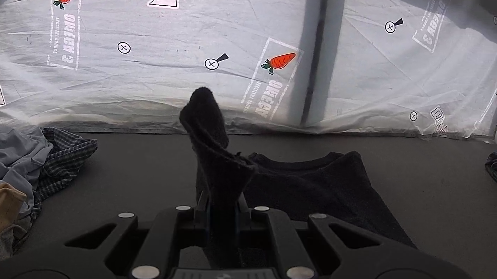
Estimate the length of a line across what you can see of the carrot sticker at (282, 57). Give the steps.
Actual size ≈ 6.7 cm
Edge pixels: (265, 69), (292, 52)
Apparent size = √((292 - 265)² + (69 - 52)²) = 32 px
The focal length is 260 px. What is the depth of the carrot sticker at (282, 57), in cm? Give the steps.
Depth = focal length · actual size / apparent size = 260 · 6.7 / 32 = 54.4 cm
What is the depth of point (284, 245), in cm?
7.4
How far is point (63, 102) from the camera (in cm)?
55.9
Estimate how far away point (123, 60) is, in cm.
51.8
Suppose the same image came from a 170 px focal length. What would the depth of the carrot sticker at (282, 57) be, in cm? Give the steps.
Depth = focal length · actual size / apparent size = 170 · 6.7 / 32 = 35.6 cm
